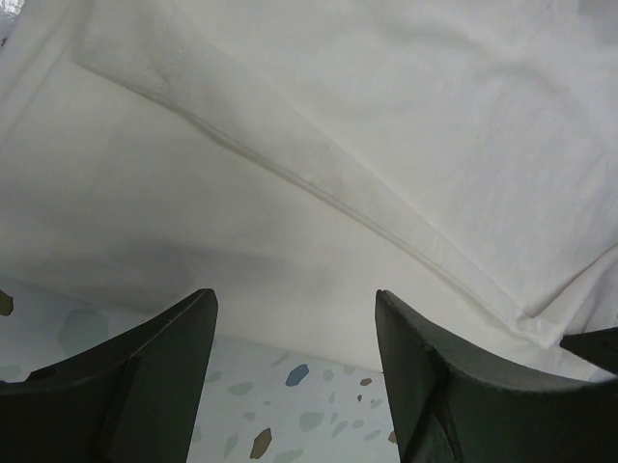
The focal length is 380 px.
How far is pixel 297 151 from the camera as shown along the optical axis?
0.566 ft

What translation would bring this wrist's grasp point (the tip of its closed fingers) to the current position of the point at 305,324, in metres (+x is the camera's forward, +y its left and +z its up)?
(0.058, -0.003, -0.025)

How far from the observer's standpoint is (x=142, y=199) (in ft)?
0.469

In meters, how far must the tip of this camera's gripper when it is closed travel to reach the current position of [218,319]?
0.049

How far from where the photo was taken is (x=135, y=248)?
147 mm

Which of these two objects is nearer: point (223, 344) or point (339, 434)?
point (223, 344)

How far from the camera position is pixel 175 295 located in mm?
161

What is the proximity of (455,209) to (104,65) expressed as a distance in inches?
8.20

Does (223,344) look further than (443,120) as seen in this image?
No

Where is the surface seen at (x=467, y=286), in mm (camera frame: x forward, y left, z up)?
(280, -114, -39)

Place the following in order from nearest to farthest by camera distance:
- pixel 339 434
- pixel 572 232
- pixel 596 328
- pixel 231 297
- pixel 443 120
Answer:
pixel 231 297, pixel 443 120, pixel 339 434, pixel 572 232, pixel 596 328

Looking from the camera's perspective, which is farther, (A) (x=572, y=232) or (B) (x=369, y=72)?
(A) (x=572, y=232)

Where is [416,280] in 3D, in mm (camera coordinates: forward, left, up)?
(248, -67, -30)

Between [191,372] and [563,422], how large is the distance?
0.100 metres

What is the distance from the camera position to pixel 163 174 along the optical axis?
14.4cm

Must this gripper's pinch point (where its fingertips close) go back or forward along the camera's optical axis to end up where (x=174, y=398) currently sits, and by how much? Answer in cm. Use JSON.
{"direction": "back", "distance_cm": 4.7}

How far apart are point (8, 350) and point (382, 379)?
21.0 centimetres

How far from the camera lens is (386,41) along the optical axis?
7.15 inches

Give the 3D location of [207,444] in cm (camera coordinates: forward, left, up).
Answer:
(19.5, 5.7, -11.0)

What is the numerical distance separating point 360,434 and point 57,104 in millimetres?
262

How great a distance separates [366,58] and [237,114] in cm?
7.1

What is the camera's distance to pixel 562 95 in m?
0.278

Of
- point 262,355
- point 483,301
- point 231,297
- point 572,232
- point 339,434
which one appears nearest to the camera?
point 231,297

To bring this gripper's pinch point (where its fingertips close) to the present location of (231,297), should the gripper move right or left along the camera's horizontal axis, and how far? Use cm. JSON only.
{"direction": "left", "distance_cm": 3.1}

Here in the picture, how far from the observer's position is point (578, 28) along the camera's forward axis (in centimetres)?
26.5

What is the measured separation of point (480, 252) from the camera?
0.911 feet

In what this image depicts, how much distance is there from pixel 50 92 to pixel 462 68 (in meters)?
0.200
